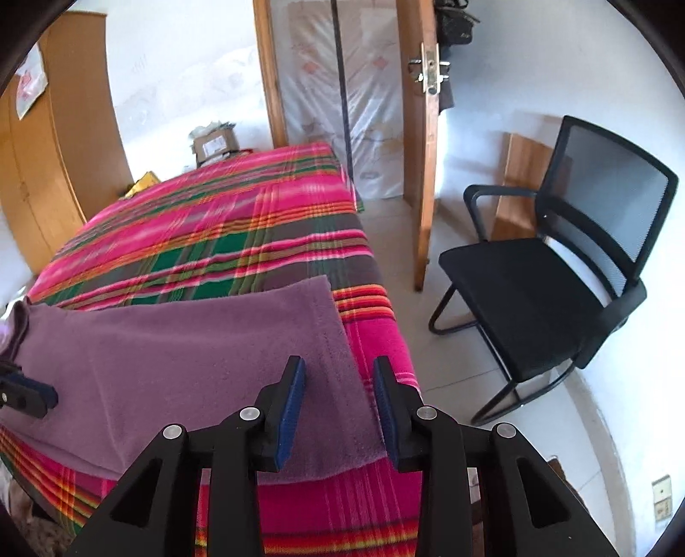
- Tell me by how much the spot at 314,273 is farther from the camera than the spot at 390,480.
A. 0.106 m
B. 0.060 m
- A.
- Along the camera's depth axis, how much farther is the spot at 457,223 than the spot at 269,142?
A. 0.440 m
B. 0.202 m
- B.
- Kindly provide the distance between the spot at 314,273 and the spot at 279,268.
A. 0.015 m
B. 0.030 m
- B.
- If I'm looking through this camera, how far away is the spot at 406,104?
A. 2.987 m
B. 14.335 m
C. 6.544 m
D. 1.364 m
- D.
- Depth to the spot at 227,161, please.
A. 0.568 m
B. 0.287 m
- A.
